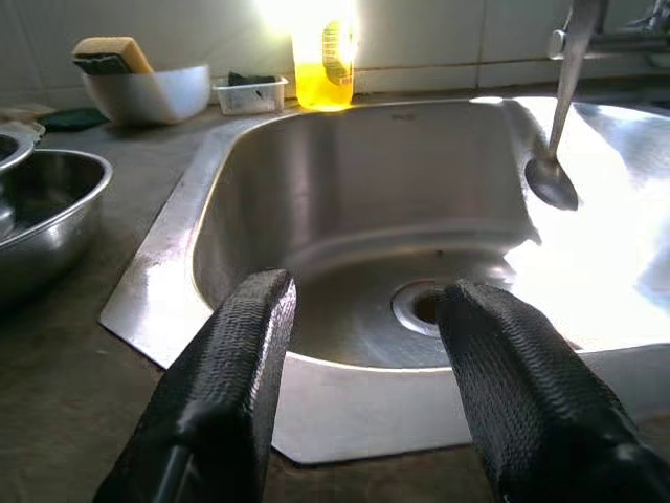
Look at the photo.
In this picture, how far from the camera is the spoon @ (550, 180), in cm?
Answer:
50.9 cm
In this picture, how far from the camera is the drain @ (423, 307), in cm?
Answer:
49.1 cm
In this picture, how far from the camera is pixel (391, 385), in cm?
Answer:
11.9 cm
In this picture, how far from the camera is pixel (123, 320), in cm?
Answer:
15.3 cm
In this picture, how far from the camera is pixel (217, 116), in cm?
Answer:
47.9 cm
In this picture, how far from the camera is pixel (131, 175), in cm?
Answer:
31.1 cm
